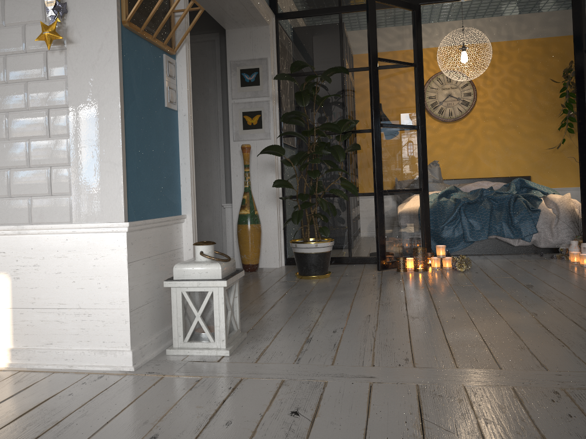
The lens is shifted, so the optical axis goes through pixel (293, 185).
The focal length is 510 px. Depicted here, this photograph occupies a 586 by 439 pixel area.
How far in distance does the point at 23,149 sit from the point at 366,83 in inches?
126

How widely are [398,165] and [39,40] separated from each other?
118 inches

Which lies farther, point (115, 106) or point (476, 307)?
point (476, 307)

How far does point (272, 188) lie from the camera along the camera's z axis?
4637 mm

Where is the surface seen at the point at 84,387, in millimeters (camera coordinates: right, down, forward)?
(-768, 748, 1870)

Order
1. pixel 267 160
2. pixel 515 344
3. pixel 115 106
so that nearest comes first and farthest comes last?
pixel 115 106, pixel 515 344, pixel 267 160

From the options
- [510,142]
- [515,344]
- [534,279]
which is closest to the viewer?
[515,344]

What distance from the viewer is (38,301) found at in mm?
2121

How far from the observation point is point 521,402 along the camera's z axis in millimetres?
1594

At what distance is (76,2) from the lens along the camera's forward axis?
207cm

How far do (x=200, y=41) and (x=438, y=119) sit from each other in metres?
3.57

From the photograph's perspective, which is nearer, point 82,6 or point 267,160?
point 82,6

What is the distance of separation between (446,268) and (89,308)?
292cm

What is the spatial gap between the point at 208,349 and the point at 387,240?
2.36 meters

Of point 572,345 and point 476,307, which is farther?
point 476,307

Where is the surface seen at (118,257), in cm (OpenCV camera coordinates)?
(-71, 29, 205)

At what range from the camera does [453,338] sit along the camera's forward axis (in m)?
2.30

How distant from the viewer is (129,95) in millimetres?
2123

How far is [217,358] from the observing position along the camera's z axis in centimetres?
212

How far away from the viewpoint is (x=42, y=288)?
2.12m

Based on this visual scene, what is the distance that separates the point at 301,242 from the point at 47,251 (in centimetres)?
213

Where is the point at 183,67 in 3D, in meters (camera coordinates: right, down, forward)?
(-0.56, -0.60, 2.60)

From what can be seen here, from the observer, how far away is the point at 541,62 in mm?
6825
